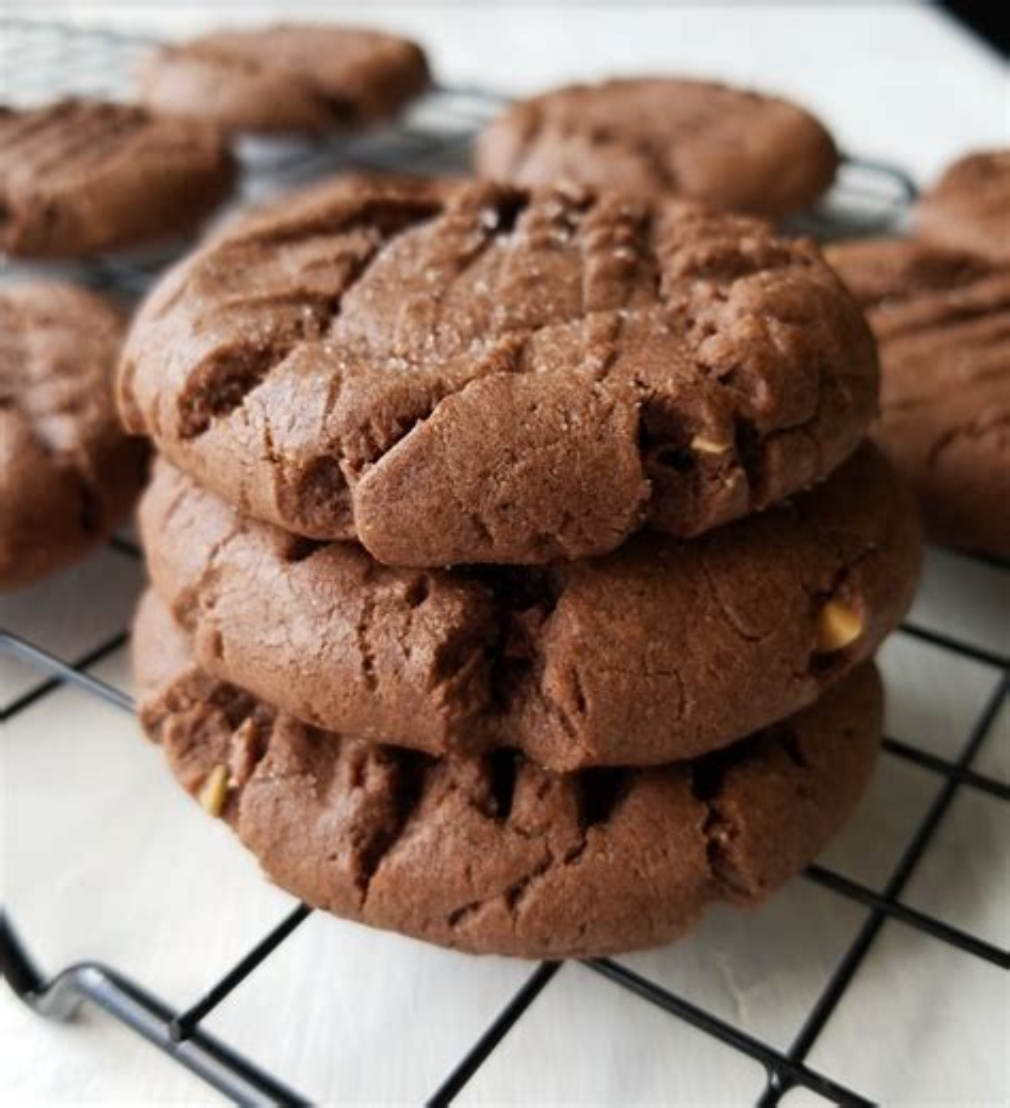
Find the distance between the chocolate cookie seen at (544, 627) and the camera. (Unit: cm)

18.0 cm

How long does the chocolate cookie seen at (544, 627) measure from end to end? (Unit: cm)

6.5 cm

